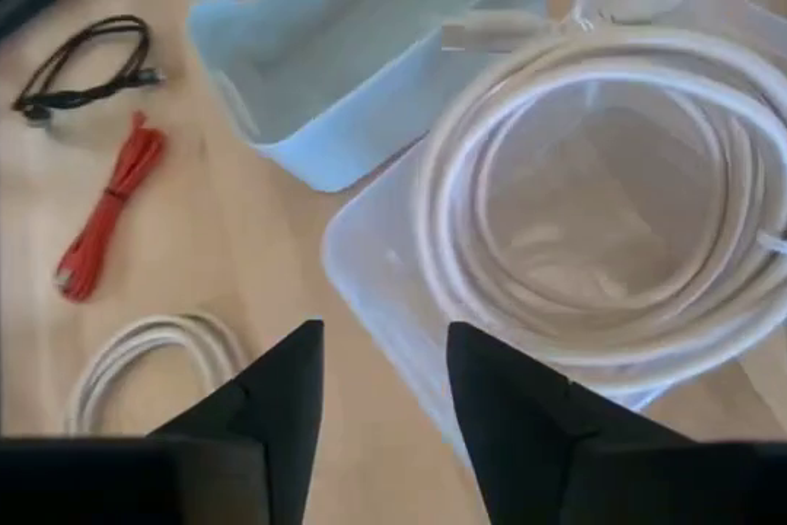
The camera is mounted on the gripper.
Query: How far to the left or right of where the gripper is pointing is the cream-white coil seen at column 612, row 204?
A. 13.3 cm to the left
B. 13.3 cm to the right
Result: B
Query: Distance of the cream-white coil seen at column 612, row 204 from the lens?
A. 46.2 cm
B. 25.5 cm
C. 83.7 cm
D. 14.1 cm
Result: B
